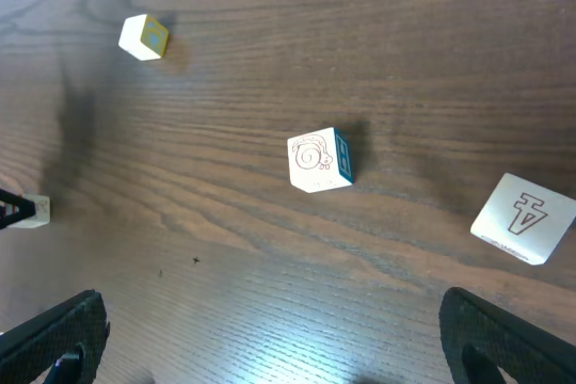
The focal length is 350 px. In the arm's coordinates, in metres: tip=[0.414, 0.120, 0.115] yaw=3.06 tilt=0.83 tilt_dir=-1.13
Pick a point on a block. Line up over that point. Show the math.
Block: pixel (528, 213)
Spot straight below the gripper: (372, 299)
Gap right in the picture: about 0.077 m
Gap up in the picture: about 0.038 m
Picture right, in the arm's axes = (cos(yaw), sin(yaw)) = (cos(3.06), sin(3.06)) = (-0.997, 0.082)
Picture up, in the arm's axes = (-sin(yaw), cos(yaw)) = (-0.082, -0.997)
Move = gap right * picture right + gap up * picture up = 0.077 * (-0.997, 0.082) + 0.038 * (-0.082, -0.997) = (-0.080, -0.032) m
Goal = tip + move = (0.414, 0.120) + (-0.080, -0.032) = (0.334, 0.088) m
Distance to move = sqrt((-0.080)^2 + (-0.032)^2) = 0.086 m
Lined up already (within 0.02 m)? 0.086 >= 0.02, so no
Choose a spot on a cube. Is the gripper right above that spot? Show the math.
Cube: pixel (144, 36)
Spot straight below the gripper: (372, 299)
Gap right in the picture: about -0.184 m
Gap up in the picture: about 0.231 m
Picture right, in the arm's axes = (cos(yaw), sin(yaw)) = (cos(3.06), sin(3.06)) = (-0.997, 0.082)
Picture up, in the arm's axes = (-sin(yaw), cos(yaw)) = (-0.082, -0.997)
Move = gap right * picture right + gap up * picture up = -0.184 * (-0.997, 0.082) + 0.231 * (-0.082, -0.997) = (0.165, -0.245) m
Goal = tip + move = (0.414, 0.120) + (0.165, -0.245) = (0.579, -0.125) m
Distance to move = sqrt(0.165^2 + (-0.245)^2) = 0.295 m
Lined up (within 0.02 m)? 0.295 >= 0.02, so no
